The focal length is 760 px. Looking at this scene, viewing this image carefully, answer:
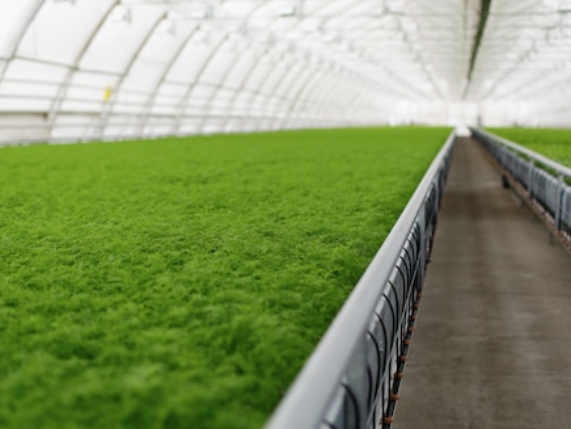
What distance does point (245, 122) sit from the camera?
155 ft

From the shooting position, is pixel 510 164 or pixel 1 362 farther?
pixel 510 164

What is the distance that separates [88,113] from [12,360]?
88.4ft

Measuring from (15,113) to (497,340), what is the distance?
19968mm

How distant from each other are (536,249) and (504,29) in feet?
75.6

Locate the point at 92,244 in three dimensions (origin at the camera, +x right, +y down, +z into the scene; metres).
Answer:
(-1.22, 0.19, 4.75)

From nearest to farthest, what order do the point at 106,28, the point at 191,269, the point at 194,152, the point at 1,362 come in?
the point at 1,362 → the point at 191,269 → the point at 194,152 → the point at 106,28

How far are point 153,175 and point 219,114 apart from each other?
3228 cm

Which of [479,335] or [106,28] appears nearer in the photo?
[479,335]

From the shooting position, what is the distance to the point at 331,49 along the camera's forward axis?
43.8m

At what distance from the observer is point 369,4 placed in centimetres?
3170

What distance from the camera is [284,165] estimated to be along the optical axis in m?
11.4

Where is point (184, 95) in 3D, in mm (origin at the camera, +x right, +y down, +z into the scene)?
(-4845, -5686, 35963)

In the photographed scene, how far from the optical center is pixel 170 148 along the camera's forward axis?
675 inches

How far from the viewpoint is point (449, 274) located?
981cm

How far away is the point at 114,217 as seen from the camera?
19.7ft

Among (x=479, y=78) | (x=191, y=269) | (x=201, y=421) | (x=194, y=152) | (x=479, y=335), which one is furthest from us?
(x=479, y=78)

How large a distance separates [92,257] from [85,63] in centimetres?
2371

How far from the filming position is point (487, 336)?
7.14m

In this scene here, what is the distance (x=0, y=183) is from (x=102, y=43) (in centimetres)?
1872

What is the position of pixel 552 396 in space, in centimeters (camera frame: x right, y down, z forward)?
(196, 134, 560)

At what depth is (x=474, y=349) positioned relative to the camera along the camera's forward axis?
22.4 feet

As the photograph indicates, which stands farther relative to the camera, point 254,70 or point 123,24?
point 254,70
